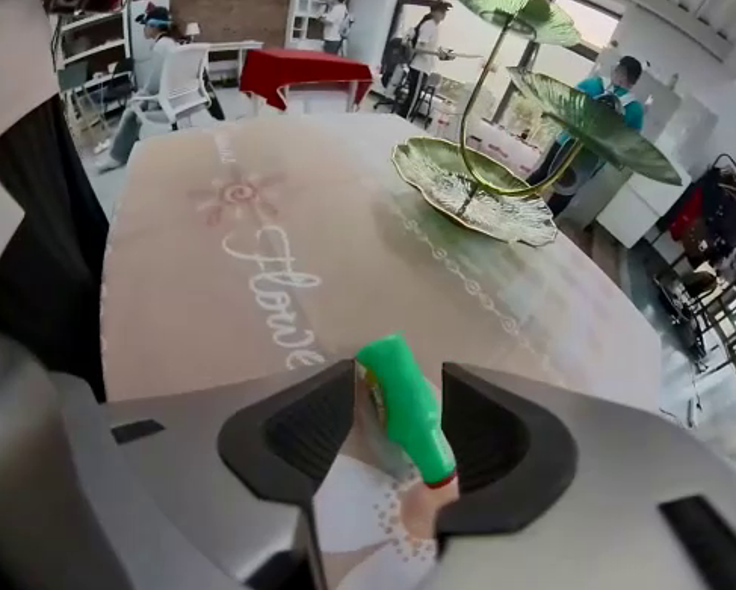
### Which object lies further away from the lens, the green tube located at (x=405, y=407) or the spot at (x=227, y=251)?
the spot at (x=227, y=251)

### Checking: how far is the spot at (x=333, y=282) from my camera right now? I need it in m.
0.192 metres

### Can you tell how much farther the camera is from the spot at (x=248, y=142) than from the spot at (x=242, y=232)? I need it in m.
0.090 metres

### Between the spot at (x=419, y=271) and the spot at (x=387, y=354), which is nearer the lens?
the spot at (x=387, y=354)

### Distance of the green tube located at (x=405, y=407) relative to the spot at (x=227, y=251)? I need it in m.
0.186 metres

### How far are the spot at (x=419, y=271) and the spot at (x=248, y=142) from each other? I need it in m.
0.327 metres

